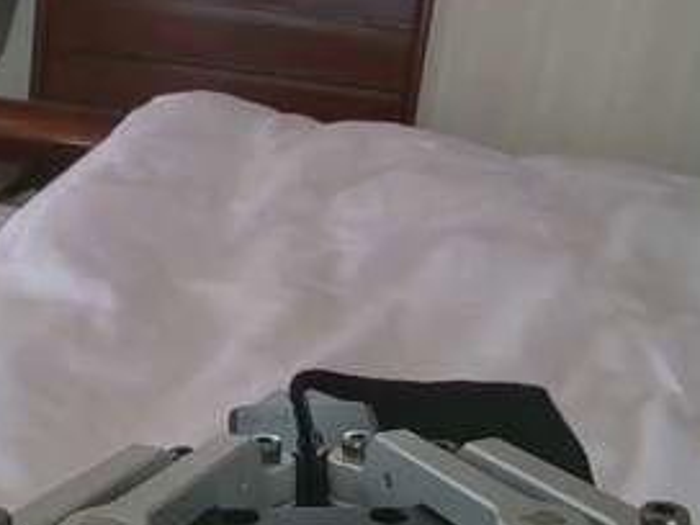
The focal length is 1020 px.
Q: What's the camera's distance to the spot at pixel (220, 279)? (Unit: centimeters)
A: about 76cm
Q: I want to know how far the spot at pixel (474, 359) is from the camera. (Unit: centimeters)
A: about 68cm
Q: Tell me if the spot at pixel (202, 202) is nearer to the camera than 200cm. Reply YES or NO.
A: YES
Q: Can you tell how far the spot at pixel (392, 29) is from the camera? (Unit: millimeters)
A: about 2937mm
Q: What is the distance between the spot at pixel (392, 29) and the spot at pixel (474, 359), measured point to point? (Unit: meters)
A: about 2.37m
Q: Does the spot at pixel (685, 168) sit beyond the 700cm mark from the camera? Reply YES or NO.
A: NO
